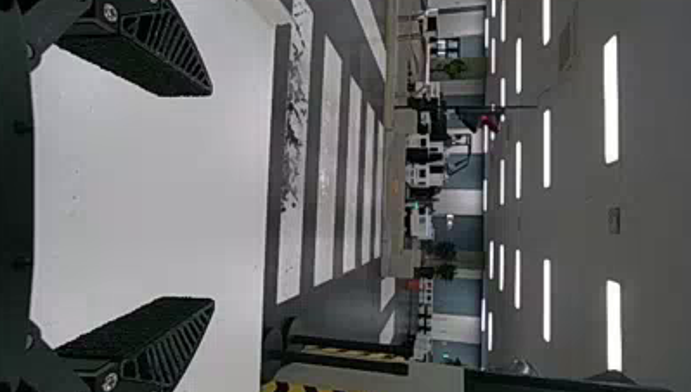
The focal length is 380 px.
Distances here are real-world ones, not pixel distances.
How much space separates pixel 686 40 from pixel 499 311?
8.82m

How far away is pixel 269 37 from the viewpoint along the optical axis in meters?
0.71

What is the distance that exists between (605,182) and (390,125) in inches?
142.97

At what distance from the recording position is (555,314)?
17.815ft

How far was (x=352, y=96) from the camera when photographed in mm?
4373

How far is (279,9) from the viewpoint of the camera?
69.4 cm

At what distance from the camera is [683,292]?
2560 mm

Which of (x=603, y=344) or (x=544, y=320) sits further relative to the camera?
(x=544, y=320)

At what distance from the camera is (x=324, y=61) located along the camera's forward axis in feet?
11.06

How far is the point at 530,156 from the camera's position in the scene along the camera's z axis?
7.21 metres

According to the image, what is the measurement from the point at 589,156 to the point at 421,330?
11337 millimetres

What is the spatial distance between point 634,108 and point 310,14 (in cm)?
293.9

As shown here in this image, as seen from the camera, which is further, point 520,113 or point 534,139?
point 520,113

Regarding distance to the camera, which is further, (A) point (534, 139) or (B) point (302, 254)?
(A) point (534, 139)

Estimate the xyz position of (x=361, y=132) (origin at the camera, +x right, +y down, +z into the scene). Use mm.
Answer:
(201, -822, 4889)

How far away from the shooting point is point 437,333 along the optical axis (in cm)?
1397.4

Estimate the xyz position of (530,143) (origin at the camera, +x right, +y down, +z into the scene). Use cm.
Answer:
(358.4, -102.4, 722.0)

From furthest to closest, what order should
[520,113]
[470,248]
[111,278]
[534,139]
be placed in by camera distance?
[470,248] → [520,113] → [534,139] → [111,278]

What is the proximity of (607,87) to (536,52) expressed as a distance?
3.59 meters

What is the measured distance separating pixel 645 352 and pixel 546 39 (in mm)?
4991

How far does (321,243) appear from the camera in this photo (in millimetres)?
3421

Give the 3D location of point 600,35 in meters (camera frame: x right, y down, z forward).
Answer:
(2.795, -1.763, 4.064)

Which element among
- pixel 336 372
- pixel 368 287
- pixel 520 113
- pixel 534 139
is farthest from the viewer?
pixel 520 113
